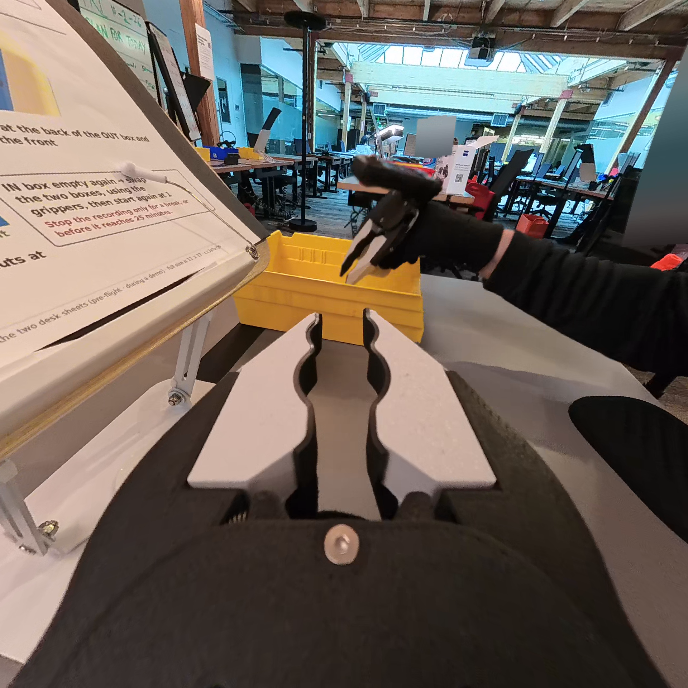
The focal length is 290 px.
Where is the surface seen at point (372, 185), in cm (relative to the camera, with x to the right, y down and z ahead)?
(3.6, -20.1, 36.4)

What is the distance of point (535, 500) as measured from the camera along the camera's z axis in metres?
0.059

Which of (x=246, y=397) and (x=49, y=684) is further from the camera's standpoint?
(x=246, y=397)

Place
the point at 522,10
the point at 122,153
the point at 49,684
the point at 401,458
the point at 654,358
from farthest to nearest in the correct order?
the point at 522,10 > the point at 654,358 > the point at 122,153 > the point at 401,458 > the point at 49,684

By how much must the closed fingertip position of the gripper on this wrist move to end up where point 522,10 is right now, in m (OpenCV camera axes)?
(3.012, -5.619, 4.726)

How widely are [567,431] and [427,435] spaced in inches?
14.36

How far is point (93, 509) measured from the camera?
8.74 inches

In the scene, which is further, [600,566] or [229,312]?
[229,312]

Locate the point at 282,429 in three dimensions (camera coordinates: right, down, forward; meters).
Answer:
(-0.016, 0.022, 0.074)

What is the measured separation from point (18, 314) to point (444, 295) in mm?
632

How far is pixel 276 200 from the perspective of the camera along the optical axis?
4.166 m

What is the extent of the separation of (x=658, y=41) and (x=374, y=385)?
8.334 meters

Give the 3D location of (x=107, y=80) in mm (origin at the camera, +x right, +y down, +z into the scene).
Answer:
(-174, -194, 213)

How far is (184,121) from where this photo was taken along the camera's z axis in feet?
3.584

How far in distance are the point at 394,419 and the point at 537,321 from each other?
609 millimetres

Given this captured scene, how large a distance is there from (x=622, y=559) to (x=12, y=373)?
15.46 inches

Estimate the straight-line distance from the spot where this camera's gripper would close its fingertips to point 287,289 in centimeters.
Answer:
27.0

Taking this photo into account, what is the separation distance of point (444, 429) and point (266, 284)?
372mm

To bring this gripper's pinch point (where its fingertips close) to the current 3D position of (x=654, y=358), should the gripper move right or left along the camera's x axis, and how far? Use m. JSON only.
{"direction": "right", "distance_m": 0.399}

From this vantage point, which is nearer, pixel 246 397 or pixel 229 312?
pixel 246 397

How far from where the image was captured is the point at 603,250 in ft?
6.943

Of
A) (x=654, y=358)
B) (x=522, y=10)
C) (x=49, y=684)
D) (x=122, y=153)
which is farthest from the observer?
(x=522, y=10)

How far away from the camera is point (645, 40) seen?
466.7 centimetres

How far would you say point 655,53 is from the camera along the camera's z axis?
4731mm

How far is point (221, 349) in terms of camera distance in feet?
1.347

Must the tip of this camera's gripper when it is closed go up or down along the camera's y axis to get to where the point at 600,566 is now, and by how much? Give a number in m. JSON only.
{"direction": "down", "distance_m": 0.054}

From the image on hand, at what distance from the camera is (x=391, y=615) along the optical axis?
0.041 m
